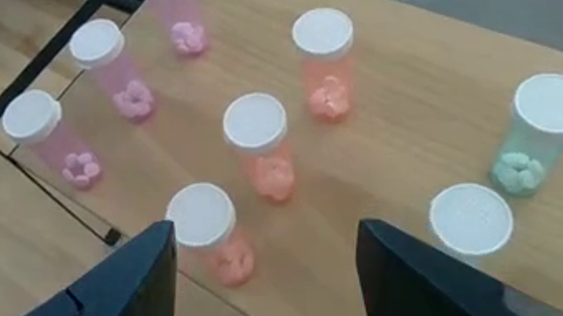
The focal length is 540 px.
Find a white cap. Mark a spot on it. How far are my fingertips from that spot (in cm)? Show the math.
Where the fingertips would meet: at (276, 241), depth ≈ 10.9 cm
White cap: at (201, 212), depth ≈ 20.7 cm
Ahead = object depth - fingertip depth = 20.7 - 10.9 = 9.8 cm
Right of the fingertips ≈ -2.0 cm
Down from the fingertips ≈ 0.6 cm
Total distance = √(ahead² + right² + down²) = √(9.8² + (-2.0)² + 0.6²) = 10.0 cm
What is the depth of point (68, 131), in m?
0.292
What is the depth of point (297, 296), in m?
0.245
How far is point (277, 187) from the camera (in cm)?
26.0
